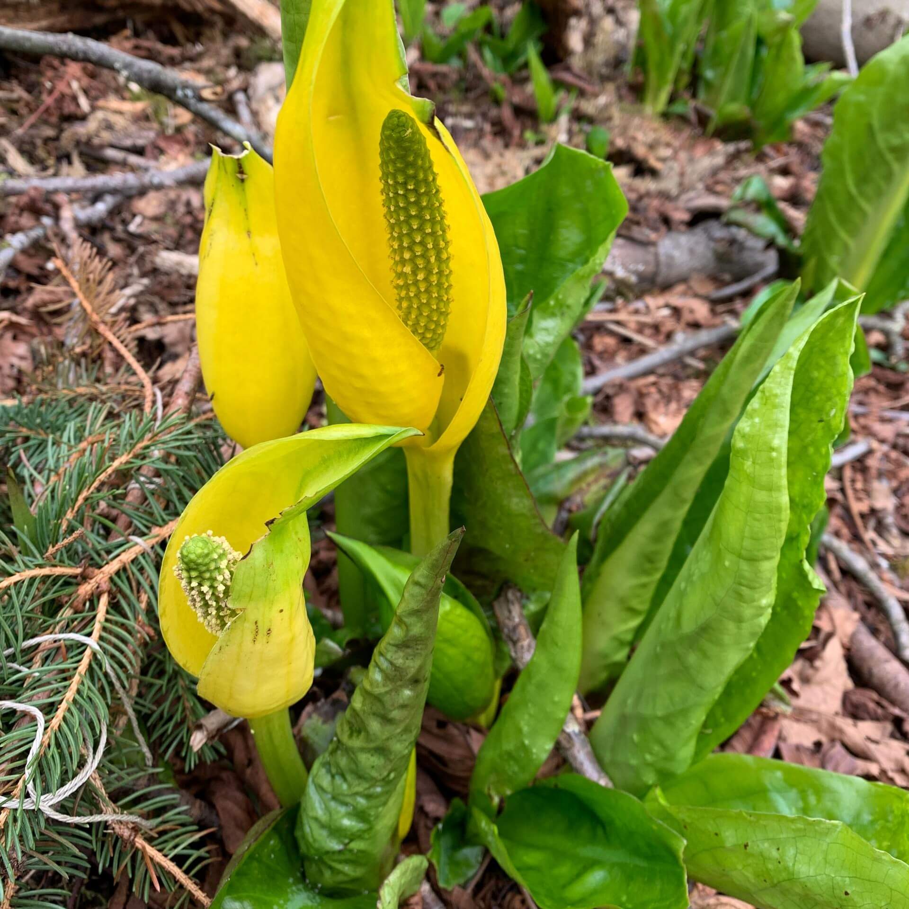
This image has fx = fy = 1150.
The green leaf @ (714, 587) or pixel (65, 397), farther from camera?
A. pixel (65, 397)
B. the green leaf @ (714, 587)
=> A.
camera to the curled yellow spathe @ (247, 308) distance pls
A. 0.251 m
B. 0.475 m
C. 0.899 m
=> B.
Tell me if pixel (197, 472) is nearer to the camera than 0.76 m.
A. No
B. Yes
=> B.
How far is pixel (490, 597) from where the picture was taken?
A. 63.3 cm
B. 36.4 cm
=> A.
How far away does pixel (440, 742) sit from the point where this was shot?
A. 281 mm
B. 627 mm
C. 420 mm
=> B.
